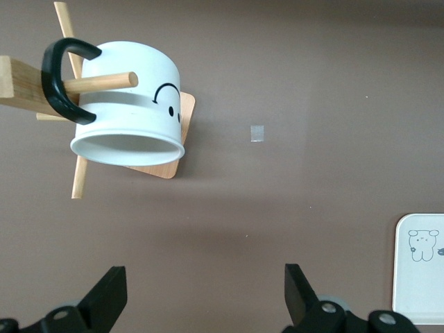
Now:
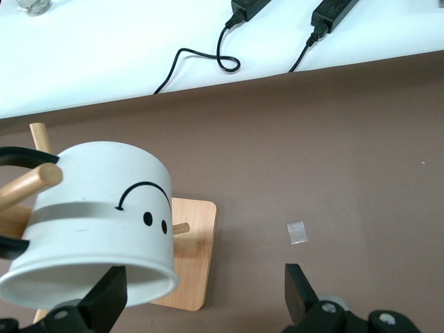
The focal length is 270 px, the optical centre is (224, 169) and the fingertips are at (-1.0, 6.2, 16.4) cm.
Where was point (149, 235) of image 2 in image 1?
[172, 123]
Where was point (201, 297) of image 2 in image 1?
[174, 170]
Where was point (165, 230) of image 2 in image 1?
[179, 120]
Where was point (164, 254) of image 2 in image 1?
[178, 136]
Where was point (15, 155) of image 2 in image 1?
[76, 46]
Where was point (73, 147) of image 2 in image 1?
[111, 43]
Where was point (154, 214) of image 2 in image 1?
[174, 108]
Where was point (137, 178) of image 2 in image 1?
[163, 79]
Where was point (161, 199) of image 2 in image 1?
[177, 98]
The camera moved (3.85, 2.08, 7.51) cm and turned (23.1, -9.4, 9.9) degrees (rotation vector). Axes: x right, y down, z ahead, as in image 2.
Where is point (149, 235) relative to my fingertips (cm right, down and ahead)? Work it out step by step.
In image 1: (172, 123)
Lens distortion: small
Without the rotation = (172, 123) rotated by (-23.1, 9.4, -9.9) degrees = (219, 239)
Disparity in x = 219 − 149 = 70 px
Pixels from centre = 219 − 224 = -5 px
Depth = (focal length × move right − pixels from centre × move ahead) / disparity = (270 × 3.85 − (-5) × 7.51) / 70 = (1039.5 − (-37.55)) / 70 = 1077.05 / 70 = 15.4 cm
Right of the camera = (x − centre x) × depth / focal length = (149 − 224) × 15.4 / 270 = -4.3 cm
Down from the camera = (y − centre y) × depth / focal length = (235 − 169) × 15.4 / 270 = 3.8 cm
From the fingertips = (right, down, depth) − fingertips = (-4.3, 3.8, 15.4) − (-1.0, 6.2, 16.4) = (-3.3, -2.4, -1.0) cm
Between the fingers? no
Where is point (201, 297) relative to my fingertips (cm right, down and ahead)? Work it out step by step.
In image 1: (174, 170)
Lens distortion: small
Without the rotation = (174, 170) rotated by (-23.1, 9.4, -9.9) degrees = (228, 290)
Disparity in x = 228 − 201 = 27 px
Pixels from centre = 228 − 224 = 4 px
Depth = (focal length × move right − pixels from centre × move ahead) / disparity = (270 × 3.85 − 4 × 7.51) / 27 = (1039.5 − 30.04) / 27 = 1009.46 / 27 = 37.4 cm
Right of the camera ≈ -3.2 cm
Down from the camera ≈ 17.9 cm
From the fingertips = (right, down, depth) − fingertips = (-3.2, 17.9, 37.4) − (-1.0, 6.2, 16.4) = (-2.2, 11.7, 21.0) cm
Between the fingers? no
